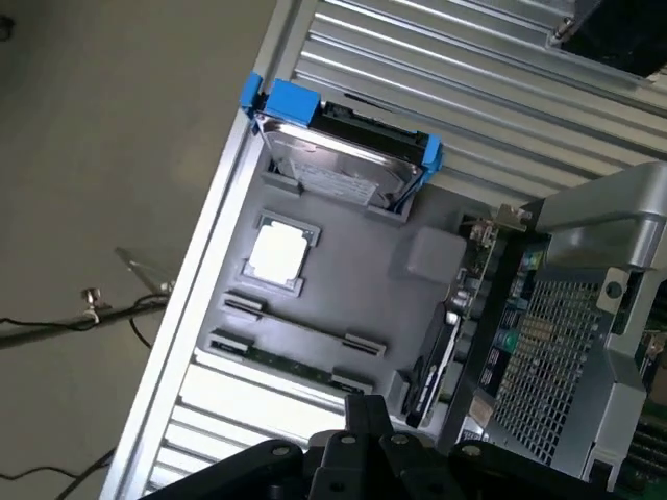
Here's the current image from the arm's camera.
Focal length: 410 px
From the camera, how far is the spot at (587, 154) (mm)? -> Approx. 380 mm
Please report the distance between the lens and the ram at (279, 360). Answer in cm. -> Approx. 35.7 cm
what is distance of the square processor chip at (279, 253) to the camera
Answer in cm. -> Approx. 35.2 cm
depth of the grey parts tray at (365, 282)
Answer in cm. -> Approx. 36.5 cm
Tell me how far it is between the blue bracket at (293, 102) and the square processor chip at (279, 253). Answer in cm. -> Approx. 15.8 cm
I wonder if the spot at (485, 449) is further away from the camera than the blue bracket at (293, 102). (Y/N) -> N
